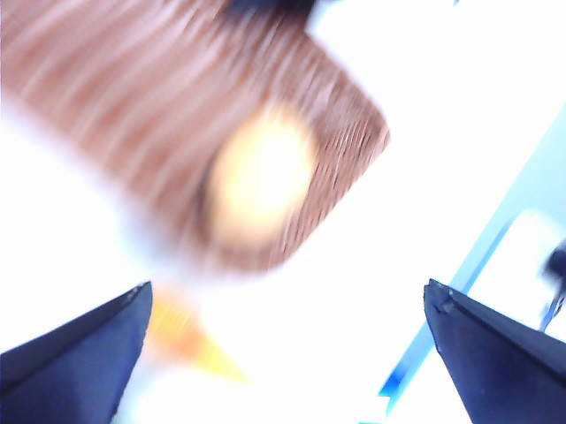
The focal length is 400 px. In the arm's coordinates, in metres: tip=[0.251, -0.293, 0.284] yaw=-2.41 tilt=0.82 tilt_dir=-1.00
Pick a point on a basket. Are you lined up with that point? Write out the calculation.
Basket: pixel (133, 116)
Where the gripper would land if lowered vertically: (242, 361)
Error right in the picture ~ -0.096 m
Error up in the picture ~ 0.165 m
Picture right, in the arm's axes = (cos(yaw), sin(yaw)) = (cos(-2.41), sin(-2.41)) = (-0.744, -0.668)
Picture up, in the arm's axes = (-sin(yaw), cos(yaw)) = (0.668, -0.744)
Move = error right * picture right + error up * picture up = -0.096 * (-0.744, -0.668) + 0.165 * (0.668, -0.744) = (0.182, -0.059) m
Target = tip + move = (0.251, -0.293) + (0.182, -0.059) = (0.433, -0.352) m
Distance to move = sqrt(0.182**2 + (-0.059)**2) = 0.191 m
Lined up (within 0.02 m)? 0.191 >= 0.02, so no
